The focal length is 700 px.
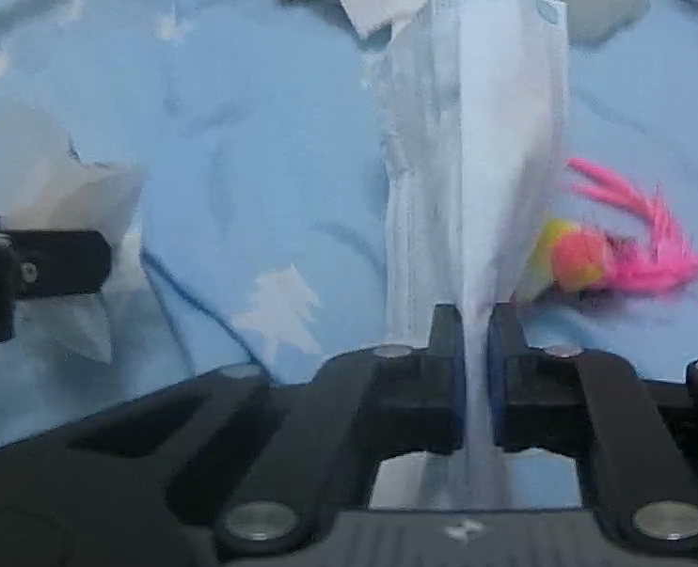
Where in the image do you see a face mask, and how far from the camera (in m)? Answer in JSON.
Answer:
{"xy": [476, 136], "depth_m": 0.162}

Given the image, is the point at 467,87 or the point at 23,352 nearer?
the point at 467,87

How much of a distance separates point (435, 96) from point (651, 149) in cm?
13.6

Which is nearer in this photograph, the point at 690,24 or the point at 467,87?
the point at 467,87

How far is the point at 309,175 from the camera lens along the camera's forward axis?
0.281 meters

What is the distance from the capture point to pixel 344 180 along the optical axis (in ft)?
0.908

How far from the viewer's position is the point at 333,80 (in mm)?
315

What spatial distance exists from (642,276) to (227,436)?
0.609 feet

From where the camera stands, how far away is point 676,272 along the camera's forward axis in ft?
0.744

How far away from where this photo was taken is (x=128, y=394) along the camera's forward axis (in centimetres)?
23.2

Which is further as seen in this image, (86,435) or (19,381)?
(19,381)

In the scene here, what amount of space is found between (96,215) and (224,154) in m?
0.096

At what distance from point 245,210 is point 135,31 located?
0.162 m

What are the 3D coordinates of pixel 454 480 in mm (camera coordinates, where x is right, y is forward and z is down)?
(18, 126, 37)

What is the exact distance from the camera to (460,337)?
4.97 inches

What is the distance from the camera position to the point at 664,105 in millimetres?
282

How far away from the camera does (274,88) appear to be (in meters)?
0.316

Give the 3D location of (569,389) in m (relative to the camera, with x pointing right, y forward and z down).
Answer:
(0.031, 0.096, 0.016)
